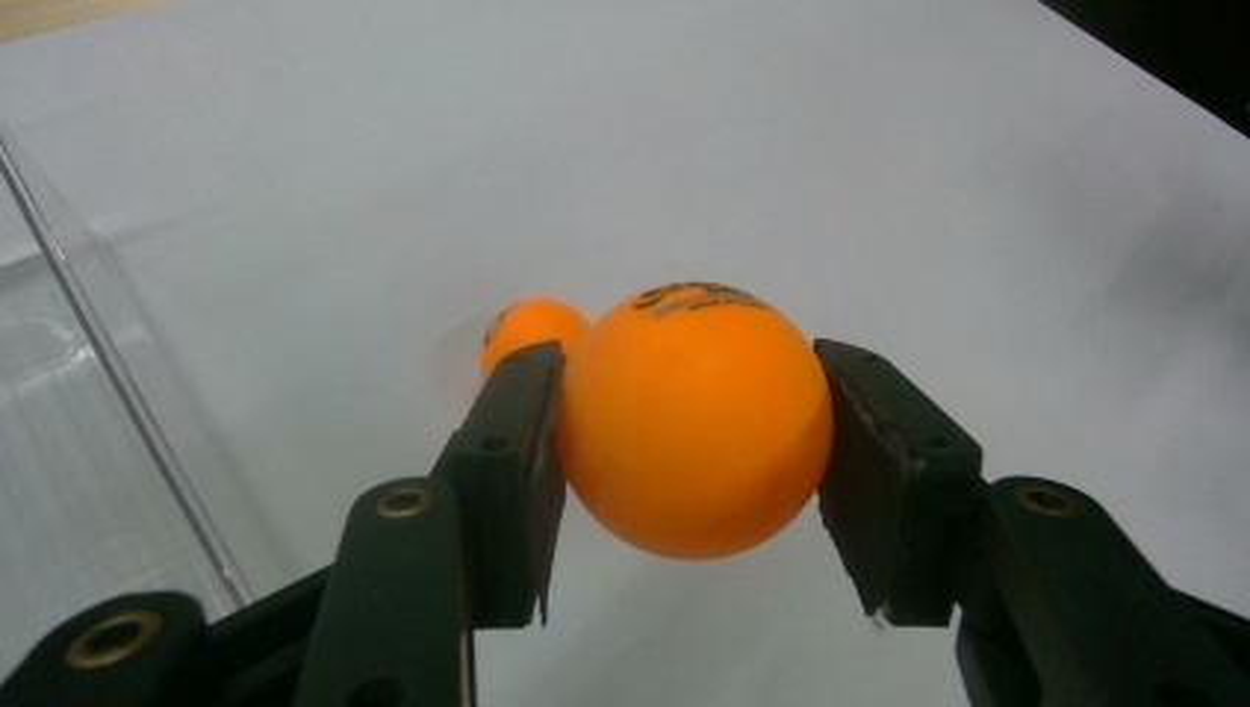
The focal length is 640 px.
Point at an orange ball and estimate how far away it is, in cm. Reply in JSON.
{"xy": [540, 319], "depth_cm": 20.4}
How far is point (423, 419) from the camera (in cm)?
22.0
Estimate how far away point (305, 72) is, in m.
0.285
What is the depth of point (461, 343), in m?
0.237
